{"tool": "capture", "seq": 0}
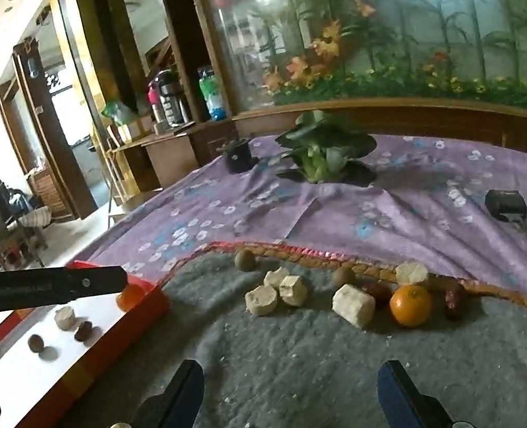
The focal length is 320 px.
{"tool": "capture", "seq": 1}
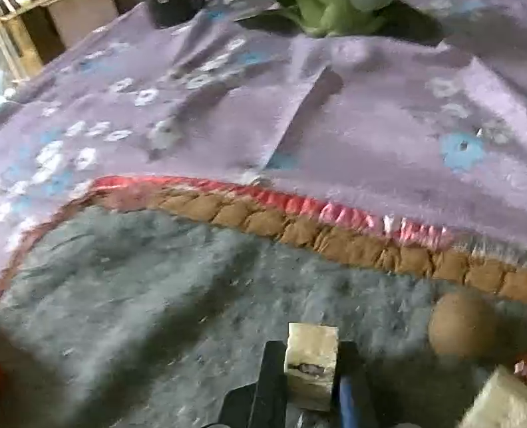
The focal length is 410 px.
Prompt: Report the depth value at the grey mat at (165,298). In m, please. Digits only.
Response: 0.149

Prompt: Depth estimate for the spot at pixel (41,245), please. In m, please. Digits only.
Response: 0.191

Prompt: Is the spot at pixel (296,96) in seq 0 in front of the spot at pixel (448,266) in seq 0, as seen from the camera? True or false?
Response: false

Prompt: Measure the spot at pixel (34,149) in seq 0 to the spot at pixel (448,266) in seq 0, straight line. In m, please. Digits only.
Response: 4.932

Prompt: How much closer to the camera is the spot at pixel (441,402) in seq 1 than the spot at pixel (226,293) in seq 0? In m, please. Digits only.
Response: 0.202

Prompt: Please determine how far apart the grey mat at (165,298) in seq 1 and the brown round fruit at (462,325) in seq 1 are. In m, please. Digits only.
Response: 0.104

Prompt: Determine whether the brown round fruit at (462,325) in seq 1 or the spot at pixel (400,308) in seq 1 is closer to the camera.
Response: brown round fruit at (462,325) in seq 1

